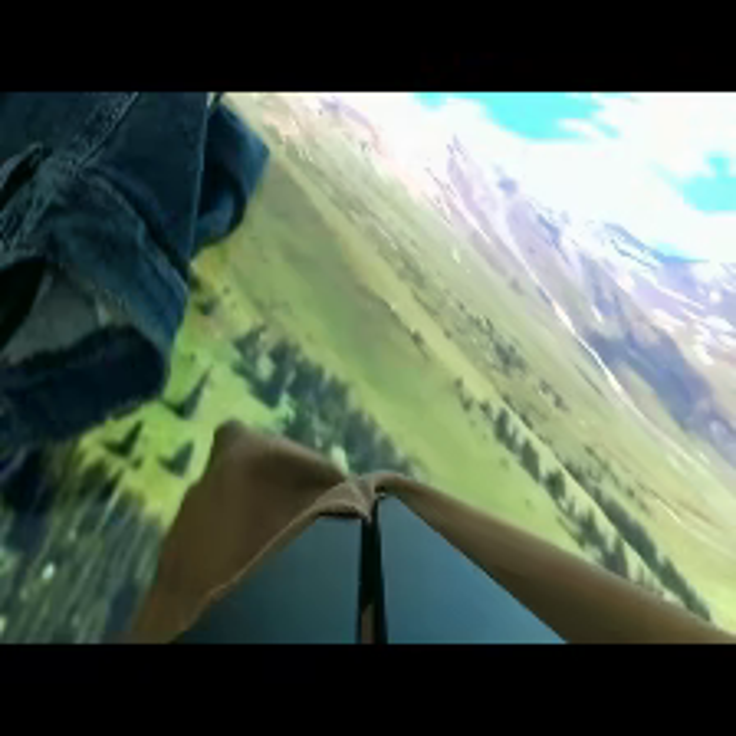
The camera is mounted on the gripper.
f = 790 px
**Question:** How far is the surface at x=300, y=330 from where the picture was taken?
**Answer:** approx. 42.1 centimeters

**Question:** Checking: how far is the surface at x=497, y=395 from the surface at x=267, y=202?
**Answer:** approx. 17.5 centimeters

**Question:** What's the depth to the surface at x=570, y=501?
**Answer:** approx. 40.1 centimeters

